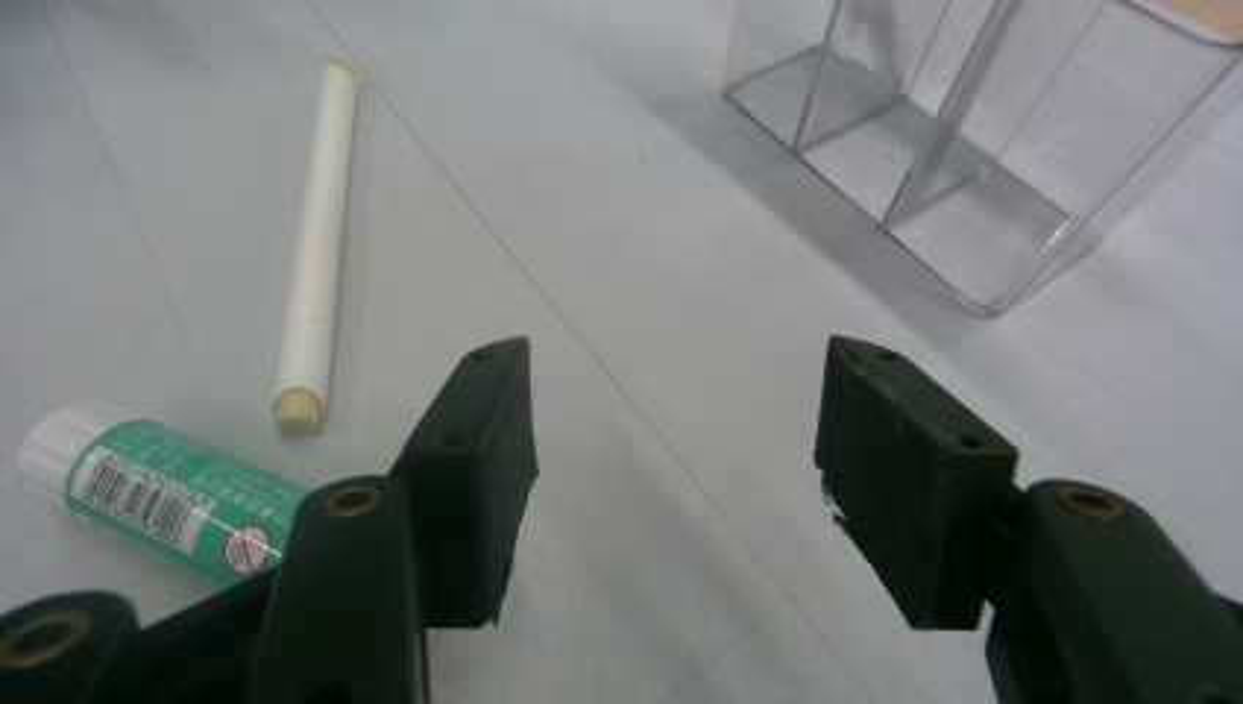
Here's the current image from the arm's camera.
Q: Give me the width of the slim white tube at (318, 256), please. Report lengths in millimeters. A rough figure will do. Leave out the unit.
A: 13
Q: Looking at this photo, what's the depth of the slim white tube at (318, 256)? Report lengths in millimeters. A rough figure will do. Leave out the unit.
A: 185
